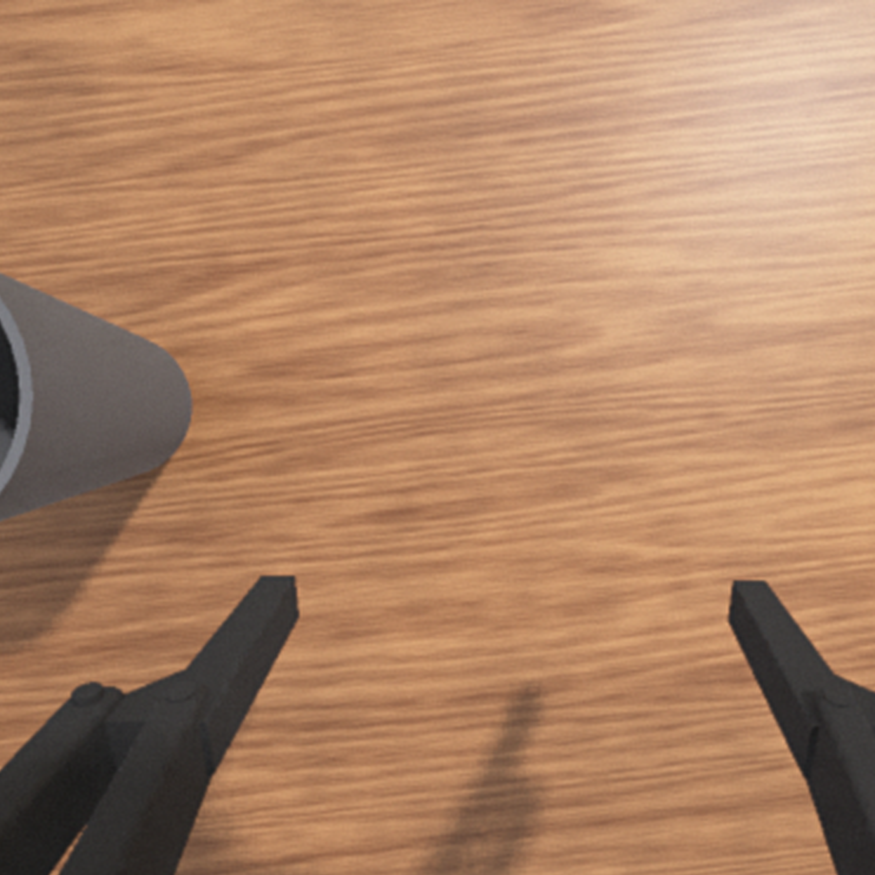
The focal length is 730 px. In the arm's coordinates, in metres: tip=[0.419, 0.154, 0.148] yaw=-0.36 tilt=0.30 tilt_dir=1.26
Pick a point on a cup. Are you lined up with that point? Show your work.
Cup: at (69, 399)
Going straight down, the gripper lands at: (522, 527)
Offset right in the picture ~ -0.118 m
Offset up in the picture ~ 0.046 m
Picture right, in the arm's axes = (cos(yaw), sin(yaw)) = (cos(-0.36), sin(-0.36)) = (0.936, -0.352)
Picture up, in the arm's axes = (-sin(yaw), cos(yaw)) = (0.352, 0.936)
Move = offset right * picture right + offset up * picture up = -0.118 * (0.936, -0.352) + 0.046 * (0.352, 0.936) = (-0.094, 0.085) m
Goal = tip + move = (0.419, 0.154) + (-0.094, 0.085) = (0.325, 0.239) m
Distance to move = sqrt((-0.094)**2 + 0.085**2) = 0.127 m
Lined up (within 0.02 m)? 0.127 >= 0.02, so no
